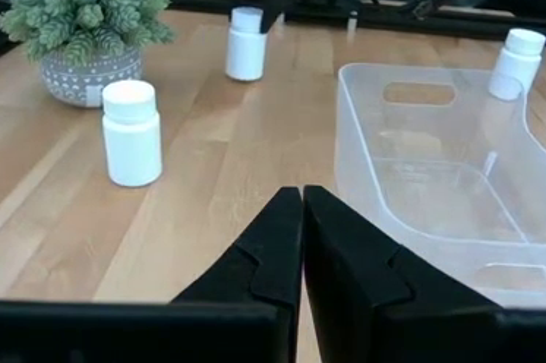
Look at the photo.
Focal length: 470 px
In the real world, how long is the bottle at [131, 114]? Reply in plain English.
The maximum extent of the bottle at [131, 114] is roughly 79 mm.

Could you tell me the width of the bottle at [131, 114]? Reply in plain English.
Side to side, the width of the bottle at [131, 114] is about 40 mm.

